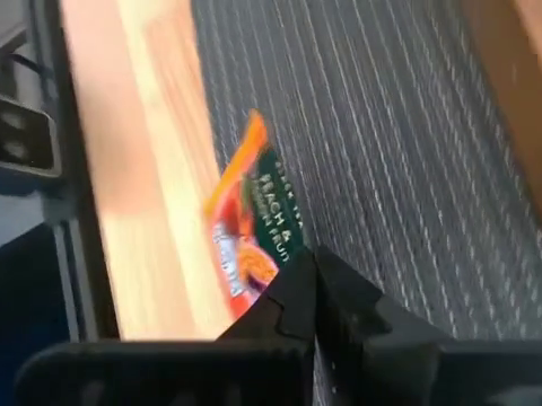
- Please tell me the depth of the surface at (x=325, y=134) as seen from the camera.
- The camera is 16.0 cm from the surface at (x=325, y=134).
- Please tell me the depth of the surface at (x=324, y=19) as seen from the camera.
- The camera is 17.0 cm from the surface at (x=324, y=19).
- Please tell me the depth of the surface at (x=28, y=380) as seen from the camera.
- The camera is 3.8 cm from the surface at (x=28, y=380).
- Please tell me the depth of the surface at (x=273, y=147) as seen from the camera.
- The camera is 16.7 cm from the surface at (x=273, y=147).
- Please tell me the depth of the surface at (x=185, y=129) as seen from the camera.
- The camera is 19.2 cm from the surface at (x=185, y=129).
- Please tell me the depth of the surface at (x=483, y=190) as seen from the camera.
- The camera is 13.1 cm from the surface at (x=483, y=190).
